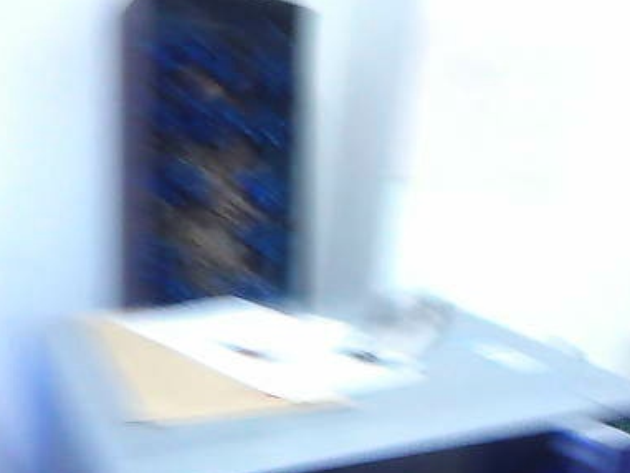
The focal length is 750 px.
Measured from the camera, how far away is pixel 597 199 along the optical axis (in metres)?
1.127

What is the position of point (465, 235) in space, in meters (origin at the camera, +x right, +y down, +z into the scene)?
(0.204, -0.001, 1.013)

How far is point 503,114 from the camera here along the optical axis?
995 millimetres

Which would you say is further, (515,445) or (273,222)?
(273,222)

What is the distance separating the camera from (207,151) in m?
0.916

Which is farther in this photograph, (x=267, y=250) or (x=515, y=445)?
(x=267, y=250)

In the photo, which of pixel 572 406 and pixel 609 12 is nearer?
pixel 572 406

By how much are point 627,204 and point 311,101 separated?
51.8 centimetres

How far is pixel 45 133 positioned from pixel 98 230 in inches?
5.24

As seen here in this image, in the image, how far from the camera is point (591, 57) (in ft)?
3.435

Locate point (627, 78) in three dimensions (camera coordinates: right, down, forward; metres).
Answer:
(0.451, -0.227, 1.093)

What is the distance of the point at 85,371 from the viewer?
534mm

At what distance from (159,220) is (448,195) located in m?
0.372

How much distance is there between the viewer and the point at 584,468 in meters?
0.531

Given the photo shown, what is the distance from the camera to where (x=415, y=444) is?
476mm

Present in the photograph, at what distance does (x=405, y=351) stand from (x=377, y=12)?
1.679ft

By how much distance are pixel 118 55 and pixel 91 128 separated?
0.093 meters

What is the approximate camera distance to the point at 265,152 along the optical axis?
3.113 feet

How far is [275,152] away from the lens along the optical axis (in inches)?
37.40

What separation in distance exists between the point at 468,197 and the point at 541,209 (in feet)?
0.463

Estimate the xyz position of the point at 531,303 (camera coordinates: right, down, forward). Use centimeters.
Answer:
(32.5, 10.0, 111.4)
